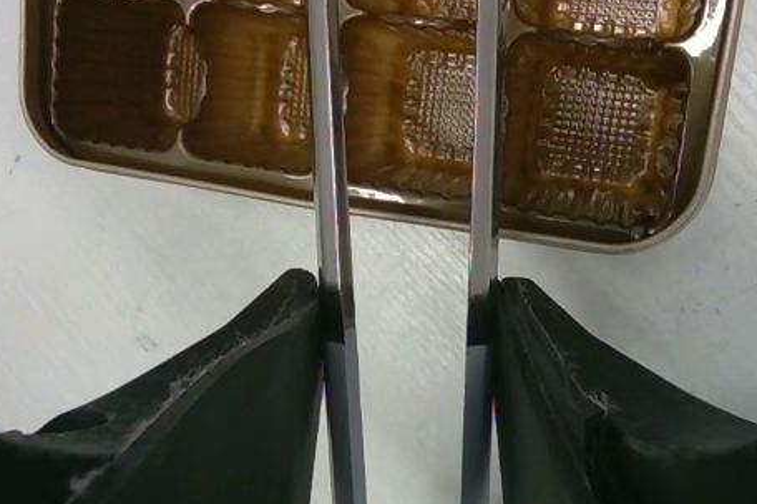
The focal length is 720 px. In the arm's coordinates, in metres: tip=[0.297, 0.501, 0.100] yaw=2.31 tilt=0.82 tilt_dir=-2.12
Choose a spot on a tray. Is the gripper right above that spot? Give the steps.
Tray: at (165, 75)
Where the gripper would land: (484, 237)
Offset right in the picture ~ -0.105 m
Offset up in the picture ~ 0.051 m
Picture right, in the arm's axes = (cos(yaw), sin(yaw)) = (cos(2.31), sin(2.31)) = (-0.674, 0.739)
Picture up, in the arm's axes = (-sin(yaw), cos(yaw)) = (-0.739, -0.674)
Move = offset right * picture right + offset up * picture up = -0.105 * (-0.674, 0.739) + 0.051 * (-0.739, -0.674) = (0.033, -0.112) m
New position = tip + move = (0.297, 0.501) + (0.033, -0.112) = (0.330, 0.389) m
Distance to move = sqrt(0.033**2 + (-0.112)**2) = 0.117 m
Lined up (within 0.02 m)? 0.117 >= 0.02, so no
